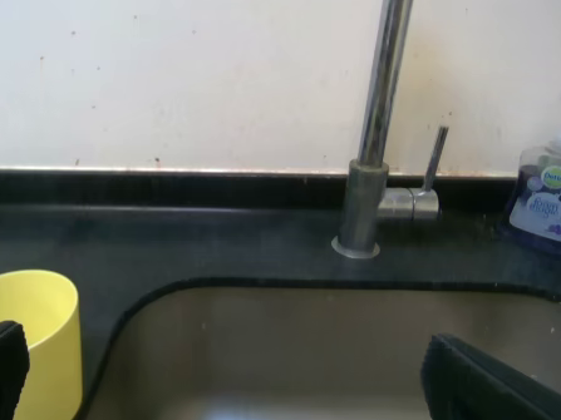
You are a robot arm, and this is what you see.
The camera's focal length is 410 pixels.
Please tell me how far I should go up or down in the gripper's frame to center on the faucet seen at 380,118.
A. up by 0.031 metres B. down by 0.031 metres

B

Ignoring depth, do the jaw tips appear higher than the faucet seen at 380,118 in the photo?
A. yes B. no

B

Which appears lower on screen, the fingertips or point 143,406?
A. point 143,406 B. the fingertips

A

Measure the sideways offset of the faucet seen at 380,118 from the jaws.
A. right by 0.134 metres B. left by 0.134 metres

A

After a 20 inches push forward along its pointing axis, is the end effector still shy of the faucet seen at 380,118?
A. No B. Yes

A

